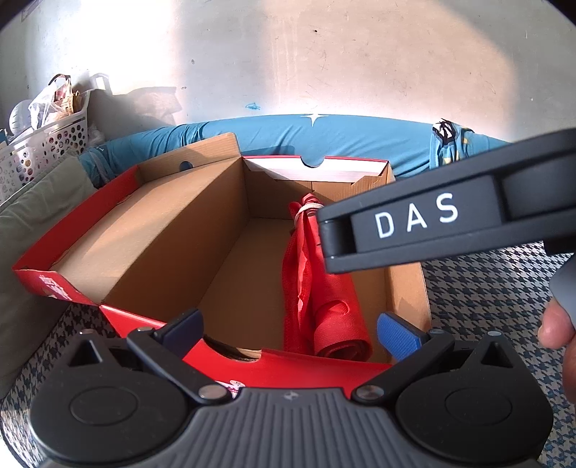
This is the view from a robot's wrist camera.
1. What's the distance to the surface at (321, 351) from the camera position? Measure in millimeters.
213mm.
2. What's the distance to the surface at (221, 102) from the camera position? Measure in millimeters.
499mm.
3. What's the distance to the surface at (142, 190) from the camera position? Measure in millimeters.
424mm.
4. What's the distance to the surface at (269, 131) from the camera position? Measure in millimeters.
452mm.
